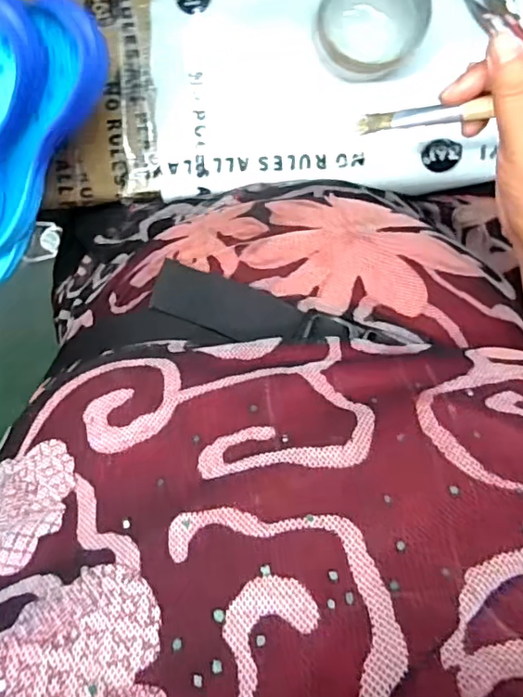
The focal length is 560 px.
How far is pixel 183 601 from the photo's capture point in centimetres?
18.1

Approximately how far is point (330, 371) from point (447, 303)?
0.388ft

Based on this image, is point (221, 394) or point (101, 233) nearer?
point (221, 394)

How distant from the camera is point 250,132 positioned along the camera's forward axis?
467 mm

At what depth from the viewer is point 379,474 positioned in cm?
20.9

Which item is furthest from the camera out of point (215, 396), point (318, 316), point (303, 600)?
point (318, 316)

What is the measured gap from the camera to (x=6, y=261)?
43.1 centimetres

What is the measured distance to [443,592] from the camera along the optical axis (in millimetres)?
188

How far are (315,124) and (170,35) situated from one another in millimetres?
148

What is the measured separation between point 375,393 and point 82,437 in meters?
0.118

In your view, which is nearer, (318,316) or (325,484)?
(325,484)

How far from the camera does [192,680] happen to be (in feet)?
0.564

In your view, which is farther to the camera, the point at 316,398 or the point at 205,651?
the point at 316,398

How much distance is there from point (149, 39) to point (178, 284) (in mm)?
258

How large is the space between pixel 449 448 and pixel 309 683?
0.090 meters

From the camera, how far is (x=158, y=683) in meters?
0.170

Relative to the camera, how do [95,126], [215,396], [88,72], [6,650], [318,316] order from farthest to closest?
[95,126] > [88,72] > [318,316] > [215,396] > [6,650]

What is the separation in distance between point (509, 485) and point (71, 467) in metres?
0.157

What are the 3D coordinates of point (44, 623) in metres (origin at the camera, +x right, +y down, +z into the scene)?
(-0.064, 0.078, 0.172)

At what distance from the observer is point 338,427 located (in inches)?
8.72

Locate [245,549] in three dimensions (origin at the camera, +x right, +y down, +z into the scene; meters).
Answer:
(-0.006, 0.062, 0.192)

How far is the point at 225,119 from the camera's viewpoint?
1.524 ft

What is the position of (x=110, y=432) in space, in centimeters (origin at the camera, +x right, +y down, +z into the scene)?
(-5.9, 3.1, 22.1)
